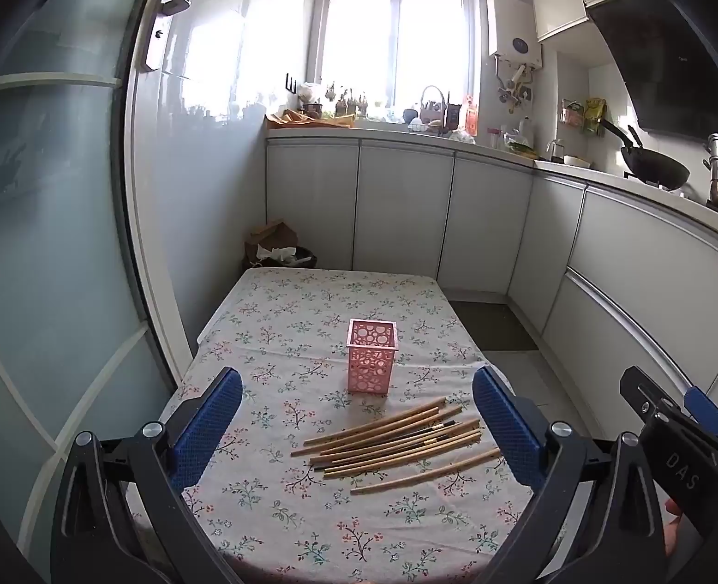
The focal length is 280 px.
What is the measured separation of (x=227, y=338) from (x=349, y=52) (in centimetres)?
182.3

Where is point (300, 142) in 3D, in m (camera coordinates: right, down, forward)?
(-0.238, -0.610, 1.034)

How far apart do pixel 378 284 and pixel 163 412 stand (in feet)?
2.028

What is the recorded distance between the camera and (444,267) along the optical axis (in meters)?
1.276

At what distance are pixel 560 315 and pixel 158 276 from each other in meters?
1.190

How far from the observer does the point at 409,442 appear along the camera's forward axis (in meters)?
0.358

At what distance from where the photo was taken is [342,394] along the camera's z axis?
444mm

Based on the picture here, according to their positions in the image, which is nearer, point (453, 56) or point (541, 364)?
point (541, 364)

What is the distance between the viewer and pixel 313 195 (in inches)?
44.81

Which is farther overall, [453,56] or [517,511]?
[453,56]

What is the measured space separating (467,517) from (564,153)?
1.655m

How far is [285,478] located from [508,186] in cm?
129.7

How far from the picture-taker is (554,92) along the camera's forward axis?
102.0cm

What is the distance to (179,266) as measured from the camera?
22.98 inches

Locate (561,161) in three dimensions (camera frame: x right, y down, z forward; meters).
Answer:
(1.049, -0.675, 1.086)

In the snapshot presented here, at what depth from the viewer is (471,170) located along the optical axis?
1064 millimetres

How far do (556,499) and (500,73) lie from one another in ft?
6.468

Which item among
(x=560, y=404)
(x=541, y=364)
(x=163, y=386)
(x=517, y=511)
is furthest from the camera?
(x=541, y=364)

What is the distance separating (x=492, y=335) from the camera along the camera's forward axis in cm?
113.9

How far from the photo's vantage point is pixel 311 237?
48.06 inches

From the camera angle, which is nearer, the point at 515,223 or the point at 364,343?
the point at 364,343

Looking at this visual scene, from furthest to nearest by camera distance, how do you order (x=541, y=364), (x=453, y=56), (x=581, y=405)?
(x=453, y=56), (x=541, y=364), (x=581, y=405)

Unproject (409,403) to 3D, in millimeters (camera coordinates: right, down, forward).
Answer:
(81, 180, 432)
